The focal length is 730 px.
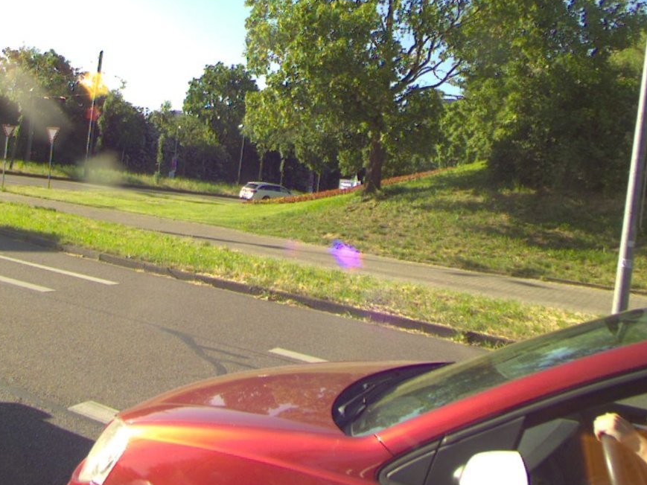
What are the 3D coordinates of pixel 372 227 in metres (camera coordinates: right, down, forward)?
(1.33, -0.45, 21.72)

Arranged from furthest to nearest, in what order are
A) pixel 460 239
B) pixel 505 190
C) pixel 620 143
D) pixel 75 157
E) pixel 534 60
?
pixel 75 157, pixel 534 60, pixel 505 190, pixel 620 143, pixel 460 239

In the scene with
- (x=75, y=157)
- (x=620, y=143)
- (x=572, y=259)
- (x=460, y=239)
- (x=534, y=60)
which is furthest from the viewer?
(x=75, y=157)

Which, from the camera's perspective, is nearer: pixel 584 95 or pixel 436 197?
pixel 584 95

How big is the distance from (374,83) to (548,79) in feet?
22.4

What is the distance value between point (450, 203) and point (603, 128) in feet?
14.4

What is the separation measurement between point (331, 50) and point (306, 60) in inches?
28.0

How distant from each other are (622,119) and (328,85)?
318 inches

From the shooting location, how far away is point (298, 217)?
24.8 m

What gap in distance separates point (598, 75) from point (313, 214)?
30.2ft

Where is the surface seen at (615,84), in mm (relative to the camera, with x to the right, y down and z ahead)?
(7803, -4218, 21604)

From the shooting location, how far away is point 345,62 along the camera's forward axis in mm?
21809

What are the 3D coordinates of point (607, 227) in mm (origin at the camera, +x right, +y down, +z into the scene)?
(6729, -393, 19377)

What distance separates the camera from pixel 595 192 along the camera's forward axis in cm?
2151

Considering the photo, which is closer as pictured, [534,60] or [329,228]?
[329,228]

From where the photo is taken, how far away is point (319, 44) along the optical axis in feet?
73.9

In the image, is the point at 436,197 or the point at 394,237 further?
the point at 436,197

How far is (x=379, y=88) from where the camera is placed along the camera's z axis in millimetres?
20454

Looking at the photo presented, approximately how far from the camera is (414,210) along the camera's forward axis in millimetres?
22541

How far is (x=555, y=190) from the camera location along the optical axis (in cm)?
2154

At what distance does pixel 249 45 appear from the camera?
72.8ft

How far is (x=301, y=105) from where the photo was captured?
20289 millimetres

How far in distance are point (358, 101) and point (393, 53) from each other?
4.86 feet
